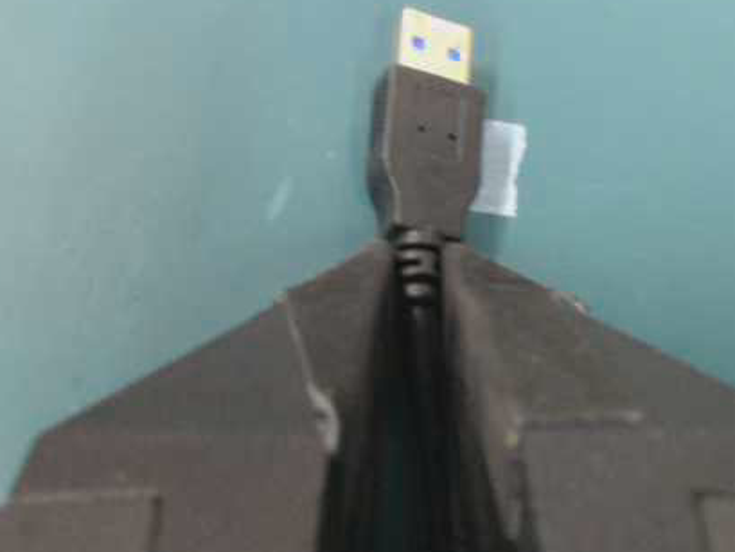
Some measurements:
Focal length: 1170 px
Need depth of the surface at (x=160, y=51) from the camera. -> 15.7 centimeters
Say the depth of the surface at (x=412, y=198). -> 15.9 centimeters
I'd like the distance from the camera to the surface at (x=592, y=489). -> 7.4 centimeters
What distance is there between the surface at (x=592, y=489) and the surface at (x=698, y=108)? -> 9.7 centimeters
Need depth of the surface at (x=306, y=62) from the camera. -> 15.8 centimeters
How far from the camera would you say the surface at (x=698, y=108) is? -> 15.9 centimeters
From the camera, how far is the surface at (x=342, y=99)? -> 15.6 centimeters
